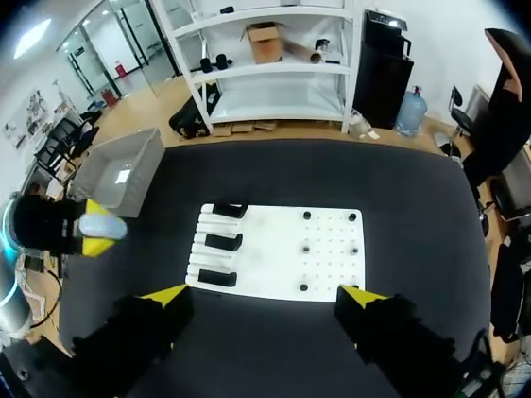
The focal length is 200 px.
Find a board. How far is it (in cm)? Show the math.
Location: (272, 267)
Edges: (274, 299), (277, 206)
Span in pixels = √((277 − 274)² + (299 − 206)²) = 93 px
Real span ≈ 15.8 cm
Depth = focal length × real span ÷ span in pixels = 200 × 15.8 ÷ 93 = 34.0 cm
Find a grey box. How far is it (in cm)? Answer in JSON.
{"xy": [121, 169], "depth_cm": 49.1}
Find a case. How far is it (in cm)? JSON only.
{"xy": [104, 227], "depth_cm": 14.1}
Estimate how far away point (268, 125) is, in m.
1.491
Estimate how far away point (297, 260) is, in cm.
31.1
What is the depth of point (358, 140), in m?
1.361
